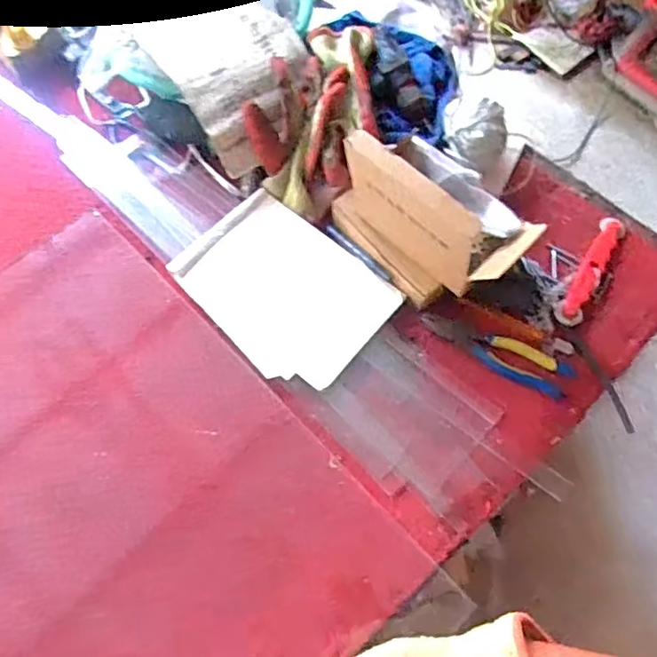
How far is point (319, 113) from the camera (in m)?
0.76
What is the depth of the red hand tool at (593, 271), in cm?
76.0
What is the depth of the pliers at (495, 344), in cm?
71.8
